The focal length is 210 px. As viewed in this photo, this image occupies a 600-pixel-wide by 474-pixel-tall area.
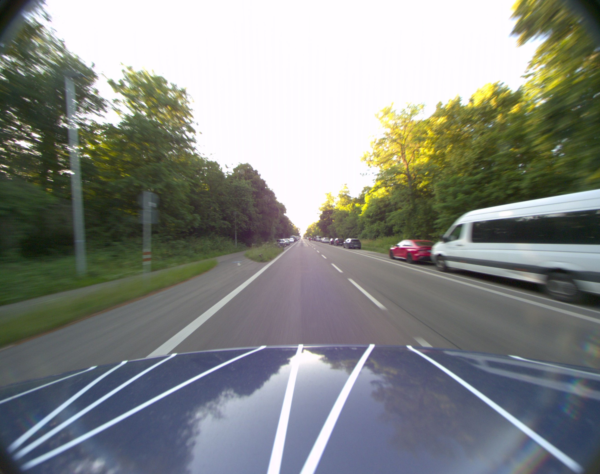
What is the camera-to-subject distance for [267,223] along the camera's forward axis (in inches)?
1461

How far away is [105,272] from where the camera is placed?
33.2 feet

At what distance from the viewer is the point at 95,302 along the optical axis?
4.85 metres

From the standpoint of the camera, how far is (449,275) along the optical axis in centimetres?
926

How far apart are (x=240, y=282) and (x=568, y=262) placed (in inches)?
369

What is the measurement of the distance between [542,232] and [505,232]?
80 centimetres

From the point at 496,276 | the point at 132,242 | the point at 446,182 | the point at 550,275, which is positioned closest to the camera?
the point at 550,275

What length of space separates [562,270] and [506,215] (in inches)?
85.0

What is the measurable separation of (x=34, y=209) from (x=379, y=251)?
24200mm

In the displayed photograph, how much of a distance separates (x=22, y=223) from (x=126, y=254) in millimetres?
4172

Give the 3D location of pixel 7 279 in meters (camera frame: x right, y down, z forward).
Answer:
(-9.64, 1.30, 6.93)

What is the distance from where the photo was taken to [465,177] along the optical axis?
18.5 metres

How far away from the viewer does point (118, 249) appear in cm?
1273

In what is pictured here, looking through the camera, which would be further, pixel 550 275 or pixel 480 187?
pixel 480 187

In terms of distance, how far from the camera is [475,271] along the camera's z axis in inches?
293

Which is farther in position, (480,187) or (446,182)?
(480,187)

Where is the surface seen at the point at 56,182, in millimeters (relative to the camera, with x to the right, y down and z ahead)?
(-13343, -3071, 11478)

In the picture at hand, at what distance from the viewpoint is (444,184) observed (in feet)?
64.2

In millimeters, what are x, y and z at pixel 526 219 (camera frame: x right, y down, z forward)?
(6319, -568, 5916)

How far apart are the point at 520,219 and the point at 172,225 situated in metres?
20.0

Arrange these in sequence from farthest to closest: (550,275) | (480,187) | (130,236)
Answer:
1. (480,187)
2. (130,236)
3. (550,275)

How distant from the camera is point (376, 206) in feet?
134

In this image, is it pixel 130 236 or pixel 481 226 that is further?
pixel 130 236
